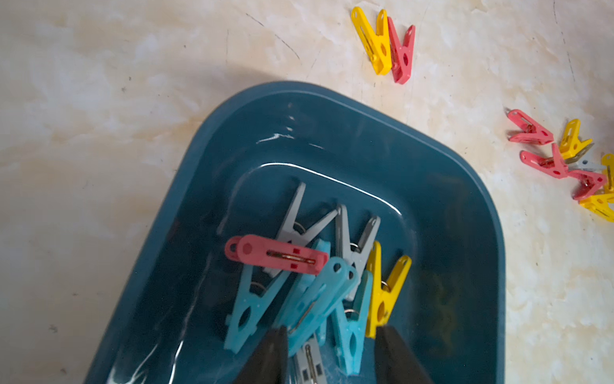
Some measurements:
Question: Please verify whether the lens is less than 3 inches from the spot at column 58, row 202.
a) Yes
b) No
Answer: b

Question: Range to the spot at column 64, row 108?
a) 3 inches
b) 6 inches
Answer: b

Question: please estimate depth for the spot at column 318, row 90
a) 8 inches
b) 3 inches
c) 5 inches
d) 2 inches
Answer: c

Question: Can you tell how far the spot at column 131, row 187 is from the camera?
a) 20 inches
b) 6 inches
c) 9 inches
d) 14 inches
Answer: b

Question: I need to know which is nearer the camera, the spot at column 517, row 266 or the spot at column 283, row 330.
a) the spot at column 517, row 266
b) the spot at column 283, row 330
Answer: b

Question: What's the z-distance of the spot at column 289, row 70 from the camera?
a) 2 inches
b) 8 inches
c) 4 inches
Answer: b

